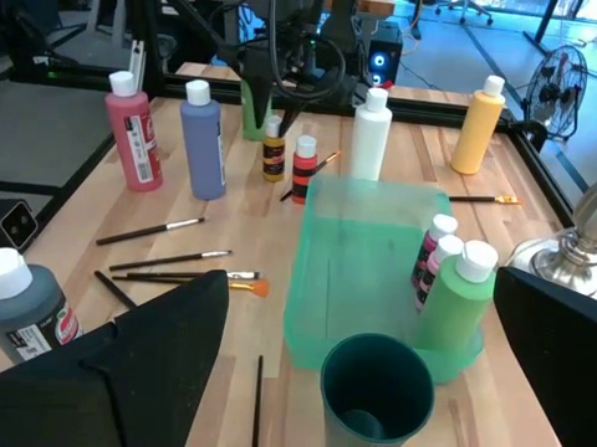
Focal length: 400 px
Which side of the image centre has room free of the green bottle near (462, 292), right or left?
Answer: left
If the left half of the photo were blacked out, could you still see the pink paint bottle near (444, 222)?
Answer: yes
